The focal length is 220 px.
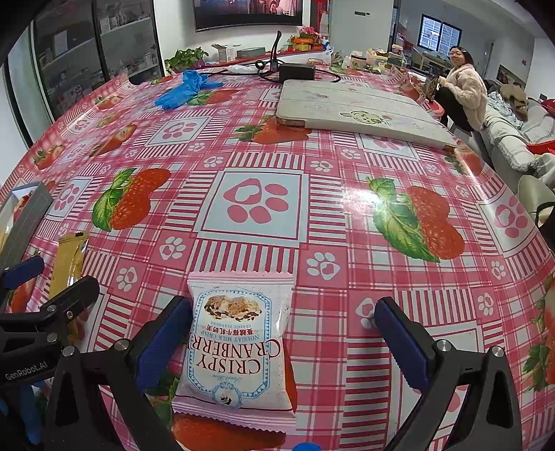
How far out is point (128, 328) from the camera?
0.100 meters

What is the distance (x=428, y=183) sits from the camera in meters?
0.174

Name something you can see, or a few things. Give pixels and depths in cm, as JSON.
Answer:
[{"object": "black adapter", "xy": [296, 72], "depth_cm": 33.5}, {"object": "pale folded case", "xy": [355, 109], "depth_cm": 24.9}, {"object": "pink-and-white cranberry nougat pack", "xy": [237, 348], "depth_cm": 8.1}]

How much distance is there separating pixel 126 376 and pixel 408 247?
0.165m

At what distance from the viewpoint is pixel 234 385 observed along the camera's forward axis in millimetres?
71

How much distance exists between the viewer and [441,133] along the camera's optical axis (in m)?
0.227

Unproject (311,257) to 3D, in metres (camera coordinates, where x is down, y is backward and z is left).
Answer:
(0.019, -0.130, -0.020)

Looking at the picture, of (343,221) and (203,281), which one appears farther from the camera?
(343,221)

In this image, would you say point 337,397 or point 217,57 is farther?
point 217,57

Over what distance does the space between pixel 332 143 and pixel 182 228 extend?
0.163m

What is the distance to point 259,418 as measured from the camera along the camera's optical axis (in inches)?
2.56

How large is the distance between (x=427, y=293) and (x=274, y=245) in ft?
0.338

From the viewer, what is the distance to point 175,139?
8.96 inches

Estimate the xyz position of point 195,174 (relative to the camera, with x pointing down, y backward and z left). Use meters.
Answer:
(-0.045, -0.181, 0.072)

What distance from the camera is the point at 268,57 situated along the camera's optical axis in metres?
2.004

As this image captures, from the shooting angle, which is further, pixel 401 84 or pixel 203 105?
pixel 401 84

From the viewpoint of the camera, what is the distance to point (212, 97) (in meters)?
0.315

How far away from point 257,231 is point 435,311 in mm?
127
